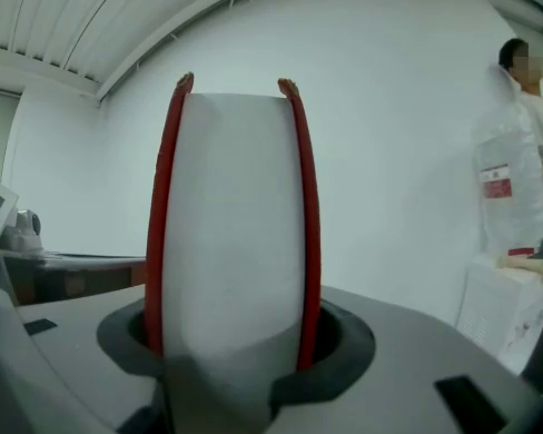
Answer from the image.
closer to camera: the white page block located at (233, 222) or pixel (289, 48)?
Pretty sure it's the white page block located at (233, 222).
